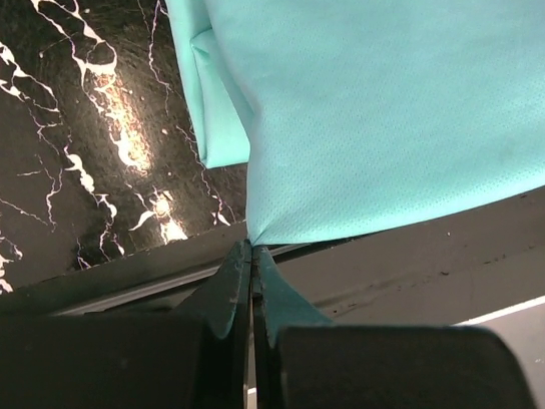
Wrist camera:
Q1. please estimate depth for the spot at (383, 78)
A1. 151 mm.

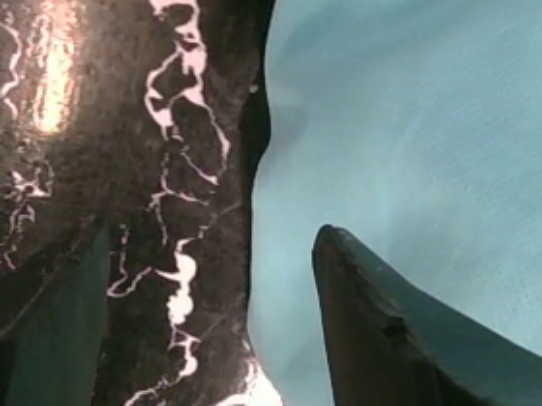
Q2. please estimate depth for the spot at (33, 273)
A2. 111 mm.

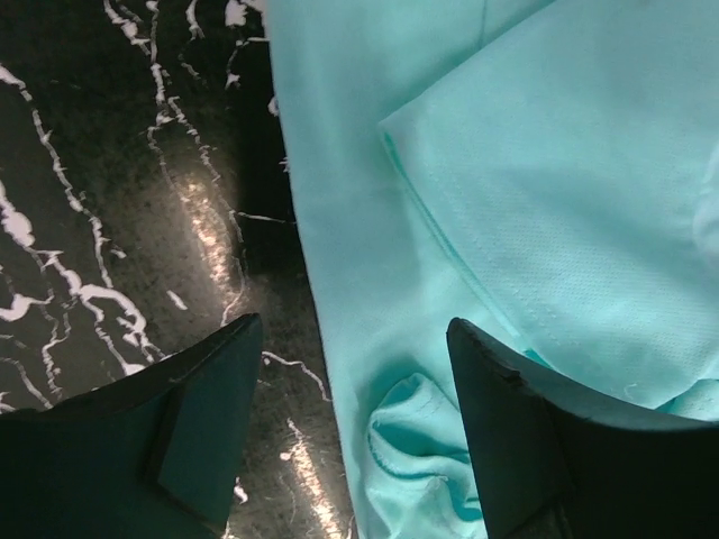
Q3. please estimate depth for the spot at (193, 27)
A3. 143 mm.

